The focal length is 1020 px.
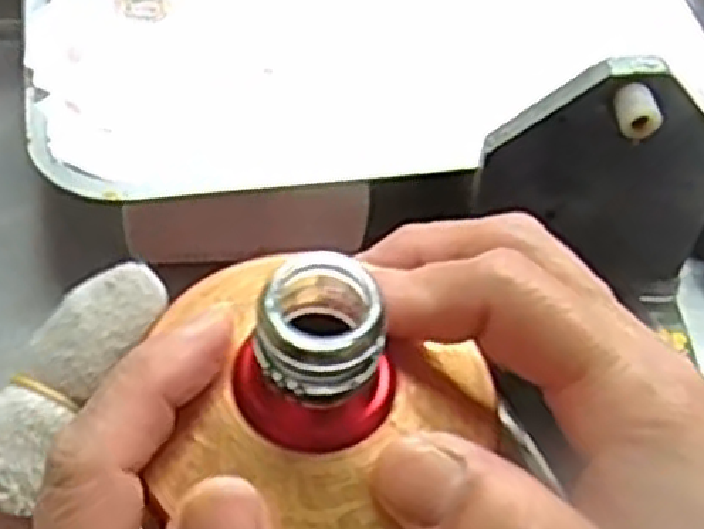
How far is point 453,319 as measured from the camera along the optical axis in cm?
21.4

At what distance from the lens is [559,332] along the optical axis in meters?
0.208

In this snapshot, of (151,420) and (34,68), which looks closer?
(151,420)

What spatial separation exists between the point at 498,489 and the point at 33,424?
0.099 m

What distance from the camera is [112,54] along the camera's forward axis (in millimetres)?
460

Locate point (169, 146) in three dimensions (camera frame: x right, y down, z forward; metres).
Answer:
(-0.078, -0.050, 0.431)

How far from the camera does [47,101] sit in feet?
1.391

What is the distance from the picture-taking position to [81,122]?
424 mm

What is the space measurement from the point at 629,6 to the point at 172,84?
285 mm

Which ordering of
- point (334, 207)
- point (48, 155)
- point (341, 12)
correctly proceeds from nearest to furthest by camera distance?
point (48, 155)
point (334, 207)
point (341, 12)

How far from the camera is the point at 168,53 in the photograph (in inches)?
18.48

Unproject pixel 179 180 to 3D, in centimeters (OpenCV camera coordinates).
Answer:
(-7.2, -3.5, 42.1)

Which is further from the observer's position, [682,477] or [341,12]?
[341,12]

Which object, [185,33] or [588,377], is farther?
[185,33]

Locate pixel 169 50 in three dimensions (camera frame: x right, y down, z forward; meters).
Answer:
(-0.085, -0.100, 0.470)

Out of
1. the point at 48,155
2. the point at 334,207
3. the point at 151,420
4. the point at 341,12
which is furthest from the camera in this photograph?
the point at 341,12

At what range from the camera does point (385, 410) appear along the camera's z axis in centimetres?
21.5

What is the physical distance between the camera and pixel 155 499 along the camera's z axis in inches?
8.12

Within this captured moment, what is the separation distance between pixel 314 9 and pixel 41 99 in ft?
0.491

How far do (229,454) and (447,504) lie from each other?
0.046m

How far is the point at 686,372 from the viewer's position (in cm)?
22.0

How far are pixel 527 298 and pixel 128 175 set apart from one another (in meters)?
0.245
